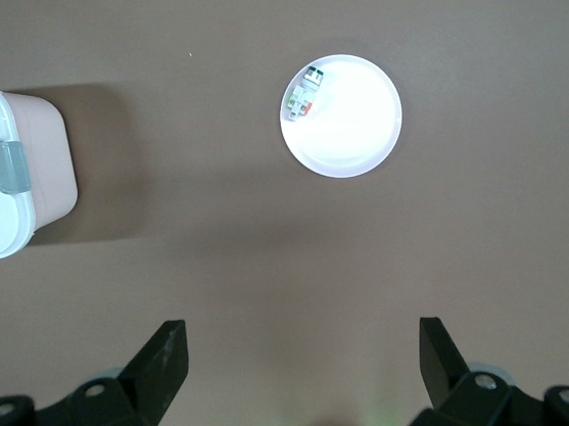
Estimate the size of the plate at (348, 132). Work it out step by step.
True span ≈ 18.4 cm
Edges: (341, 55), (341, 177)
Span in pixels = 177 − 55 = 122 px
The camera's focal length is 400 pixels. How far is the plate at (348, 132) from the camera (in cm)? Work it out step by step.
Depth = focal length × true span / span in pixels = 400 × 18.4 / 122 = 60.3 cm
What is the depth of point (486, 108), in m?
0.606
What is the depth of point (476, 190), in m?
0.628
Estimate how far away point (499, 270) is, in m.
0.649
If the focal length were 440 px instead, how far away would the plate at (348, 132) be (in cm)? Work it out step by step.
Depth = focal length × true span / span in pixels = 440 × 18.4 / 122 = 66.4 cm
